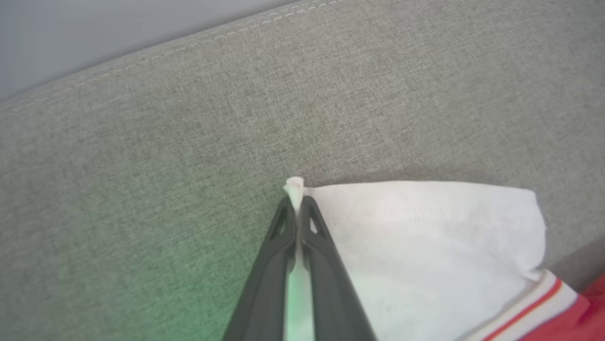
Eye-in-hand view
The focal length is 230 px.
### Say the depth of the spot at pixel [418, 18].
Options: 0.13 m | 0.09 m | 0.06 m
0.13 m

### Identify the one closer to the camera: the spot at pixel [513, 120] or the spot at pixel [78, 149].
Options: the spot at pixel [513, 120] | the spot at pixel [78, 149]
the spot at pixel [78, 149]

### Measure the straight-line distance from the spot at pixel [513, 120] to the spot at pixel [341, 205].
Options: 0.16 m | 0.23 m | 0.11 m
0.11 m

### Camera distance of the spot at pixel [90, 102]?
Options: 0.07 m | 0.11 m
0.11 m

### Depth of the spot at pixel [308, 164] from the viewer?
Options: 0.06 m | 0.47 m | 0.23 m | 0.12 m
0.12 m

